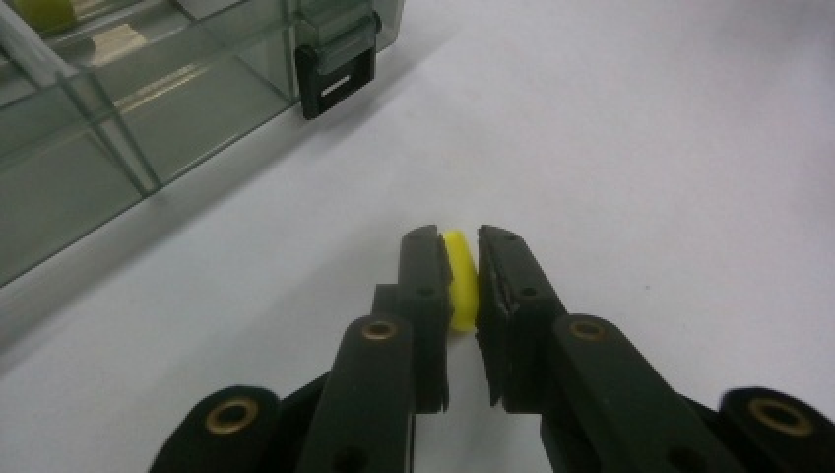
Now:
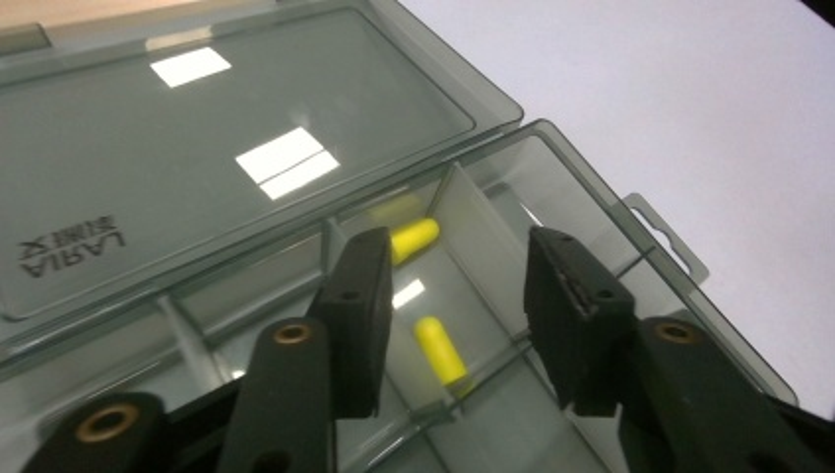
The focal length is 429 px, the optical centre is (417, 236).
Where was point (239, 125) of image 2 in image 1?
out of view
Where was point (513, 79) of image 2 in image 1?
out of view
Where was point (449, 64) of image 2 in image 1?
out of view
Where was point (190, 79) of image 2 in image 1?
out of view
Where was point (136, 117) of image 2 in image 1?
out of view
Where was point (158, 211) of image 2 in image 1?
out of view
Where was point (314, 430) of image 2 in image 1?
on the gripper
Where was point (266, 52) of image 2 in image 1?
out of view
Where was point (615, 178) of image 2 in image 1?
out of view
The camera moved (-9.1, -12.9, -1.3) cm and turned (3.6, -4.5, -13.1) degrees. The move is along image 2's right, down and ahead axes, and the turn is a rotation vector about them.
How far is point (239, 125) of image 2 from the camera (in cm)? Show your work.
Same point in image 1: out of view, so can't triangulate
Depth by eye: about 18.3 cm
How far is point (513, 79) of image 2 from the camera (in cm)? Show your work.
Same point in image 1: out of view, so can't triangulate
Depth by eye: about 23.9 cm
